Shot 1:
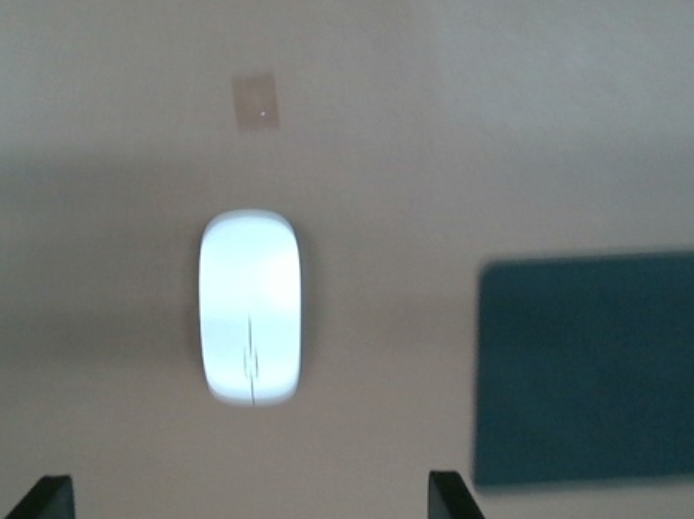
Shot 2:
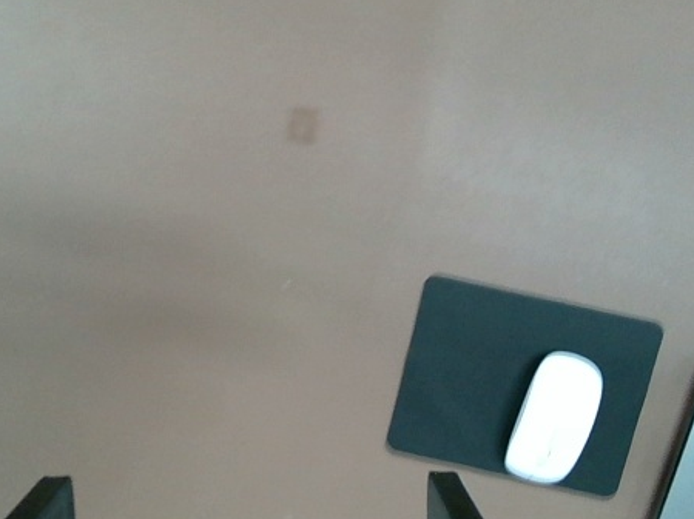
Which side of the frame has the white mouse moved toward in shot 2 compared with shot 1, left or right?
Right.

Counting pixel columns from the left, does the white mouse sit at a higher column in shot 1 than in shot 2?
No.

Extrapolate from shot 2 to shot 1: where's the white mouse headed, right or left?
Left.

